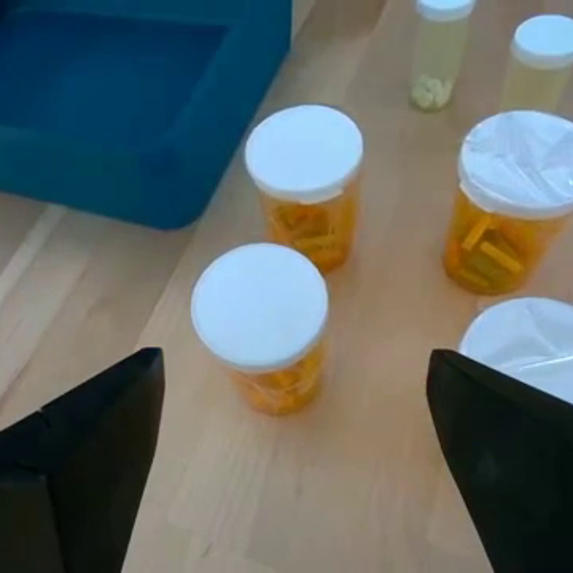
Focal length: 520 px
1. In gripper-forward terms, how far away is the white cap at <537, 339> from the tips?
0.036m
2. If the end effector should aim straight at the dark blue tray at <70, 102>, what in-plane move is needed?
0.128m to the left, 0.057m up
3. Which way, and how far, should the hand shift sideways to be centered on the small pale bottle at <441, 37>?
0.084m to the right
4. To get my fingers lined up with the white cap at <537, 339>, which way and how far do I move sideways?
0.072m to the right
5. Would the hand remain short of the dark blue tray following a 0.12m forward move along its axis?
yes
6. How far should the end effector advance along its axis to be level with the small pale bottle at <441, 37>?
0.179m
